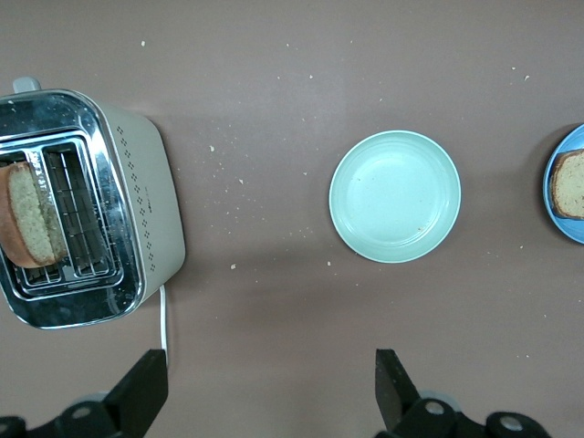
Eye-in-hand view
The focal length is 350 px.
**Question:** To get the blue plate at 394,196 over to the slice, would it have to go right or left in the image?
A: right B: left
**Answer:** B: left

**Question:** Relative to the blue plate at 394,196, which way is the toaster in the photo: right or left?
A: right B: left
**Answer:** B: left

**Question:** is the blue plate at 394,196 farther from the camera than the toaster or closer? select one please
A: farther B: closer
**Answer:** A: farther

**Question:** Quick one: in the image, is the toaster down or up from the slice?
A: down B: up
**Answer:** B: up

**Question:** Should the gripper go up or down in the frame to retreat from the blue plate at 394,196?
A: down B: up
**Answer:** A: down

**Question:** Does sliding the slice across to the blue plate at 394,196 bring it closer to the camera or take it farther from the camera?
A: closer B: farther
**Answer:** B: farther

